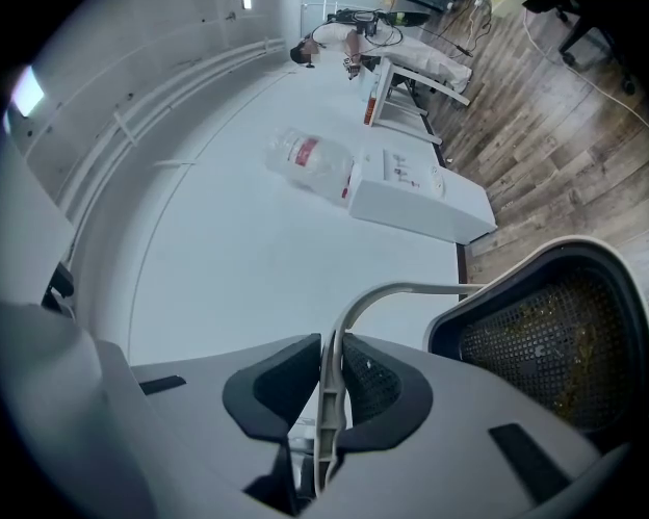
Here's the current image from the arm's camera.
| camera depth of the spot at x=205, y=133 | 1.031 meters. |
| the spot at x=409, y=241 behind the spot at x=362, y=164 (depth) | 0.233 meters. |
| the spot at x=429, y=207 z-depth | 0.633 meters. |
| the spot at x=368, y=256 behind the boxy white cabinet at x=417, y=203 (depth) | 0.163 meters. |
